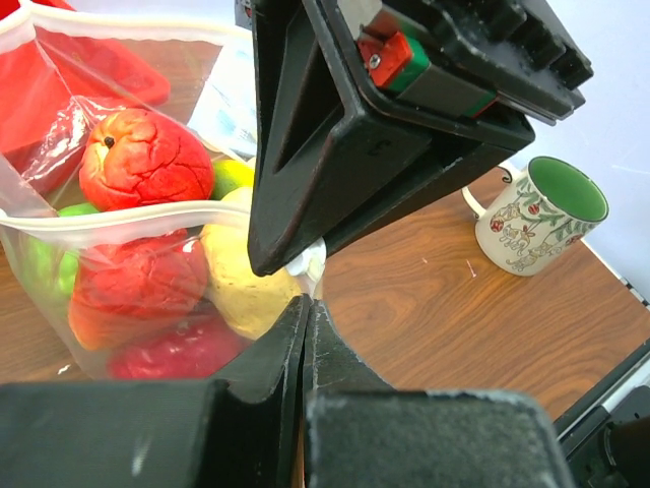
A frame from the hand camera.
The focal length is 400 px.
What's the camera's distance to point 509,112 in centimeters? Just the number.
9.1
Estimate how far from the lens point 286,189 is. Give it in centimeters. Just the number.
11.6
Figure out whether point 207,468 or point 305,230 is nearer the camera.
point 207,468
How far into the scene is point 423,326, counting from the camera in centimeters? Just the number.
40.8
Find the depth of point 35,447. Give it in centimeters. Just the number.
3.0
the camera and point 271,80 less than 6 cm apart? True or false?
False.
